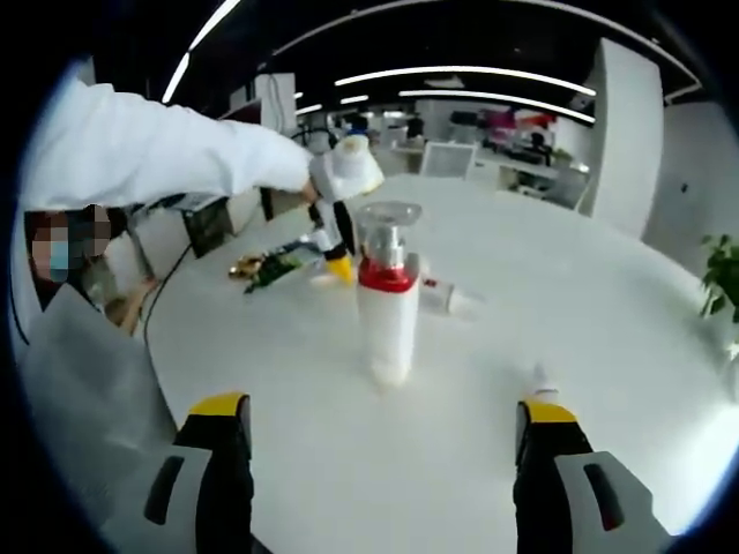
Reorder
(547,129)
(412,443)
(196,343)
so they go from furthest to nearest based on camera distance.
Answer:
1. (547,129)
2. (196,343)
3. (412,443)

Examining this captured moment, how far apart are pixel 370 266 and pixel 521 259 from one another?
37.9 centimetres

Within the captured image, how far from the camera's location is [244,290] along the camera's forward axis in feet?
1.189

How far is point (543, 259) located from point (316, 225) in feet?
1.409

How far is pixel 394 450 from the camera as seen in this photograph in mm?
172

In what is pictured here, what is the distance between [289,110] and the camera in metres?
3.204

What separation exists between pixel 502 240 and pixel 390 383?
0.411 meters

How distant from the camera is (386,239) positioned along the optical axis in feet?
0.483

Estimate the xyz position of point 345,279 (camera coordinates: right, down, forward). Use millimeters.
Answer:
(-57, -13, 360)

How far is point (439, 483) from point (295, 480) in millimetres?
117

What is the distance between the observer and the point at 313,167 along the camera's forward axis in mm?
263

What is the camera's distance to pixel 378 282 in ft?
0.517

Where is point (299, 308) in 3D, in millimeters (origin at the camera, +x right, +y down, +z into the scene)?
(-116, 28, 322)

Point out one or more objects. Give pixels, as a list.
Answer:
- white sleeve (150,144)
- potted plant (722,277)
- large round white table (601,312)
- broad white column (629,133)

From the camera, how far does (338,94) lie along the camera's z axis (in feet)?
11.566

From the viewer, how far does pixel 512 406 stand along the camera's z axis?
195mm

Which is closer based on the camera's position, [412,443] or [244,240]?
[412,443]

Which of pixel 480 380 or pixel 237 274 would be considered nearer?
pixel 480 380
